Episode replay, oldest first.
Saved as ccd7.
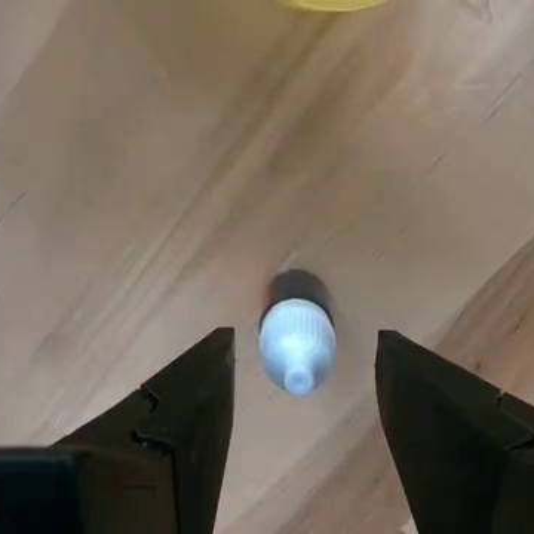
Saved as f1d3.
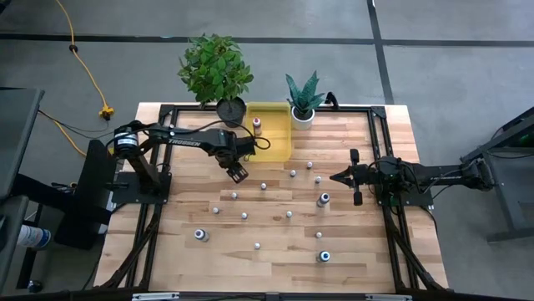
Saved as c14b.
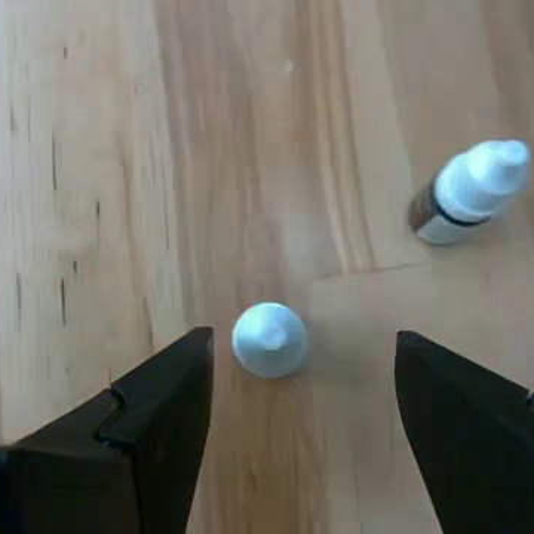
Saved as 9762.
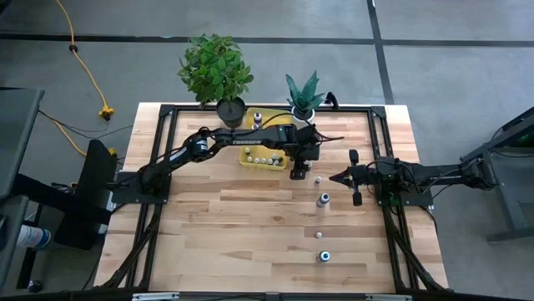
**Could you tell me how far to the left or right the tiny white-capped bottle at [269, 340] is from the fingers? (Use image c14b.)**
0.4 inches left

